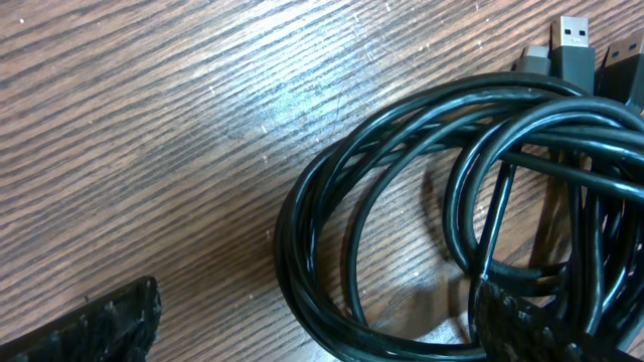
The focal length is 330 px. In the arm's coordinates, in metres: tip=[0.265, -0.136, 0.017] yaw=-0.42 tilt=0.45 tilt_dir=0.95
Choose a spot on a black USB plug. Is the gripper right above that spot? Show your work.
Black USB plug: pixel (574, 54)
Going straight down, the gripper lands at: (317, 286)
Offset right in the picture ≈ 0.097 m
Offset up in the picture ≈ 0.082 m
Picture right, in the arm's axes = (cos(yaw), sin(yaw)) = (cos(-0.42), sin(-0.42)) = (0.913, -0.408)
Picture up, in the arm's axes = (-sin(yaw), cos(yaw)) = (0.408, 0.913)
Move = offset right × picture right + offset up × picture up = 0.097 × (0.913, -0.408) + 0.082 × (0.408, 0.913) = (0.122, 0.035) m
Goal = tip + move = (0.265, -0.136) + (0.122, 0.035) = (0.387, -0.101) m
Length of the move = √(0.122² + 0.035²) = 0.127 m
Lined up (within 0.02 m)? 0.127 ≥ 0.02, so no
